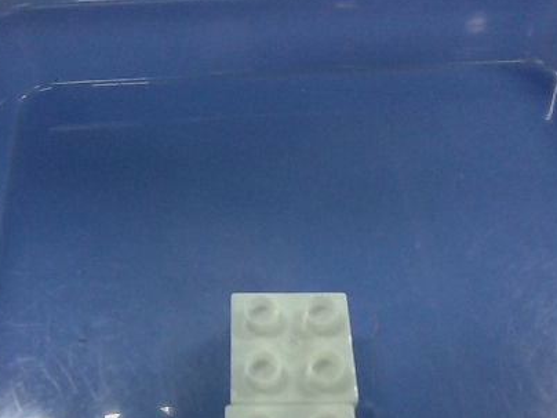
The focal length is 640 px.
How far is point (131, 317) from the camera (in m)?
0.194
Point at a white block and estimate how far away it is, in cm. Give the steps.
Position in the image: (291, 338)
Endpoints: (230, 349), (350, 349)
Apparent span = 350 - 230 = 120 px
True span ≈ 3.1 cm
Distance = focal length × true span / apparent span = 640 × 3.1 / 120 = 16.5 cm
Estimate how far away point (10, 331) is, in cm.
19.0
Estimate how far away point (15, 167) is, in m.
0.228
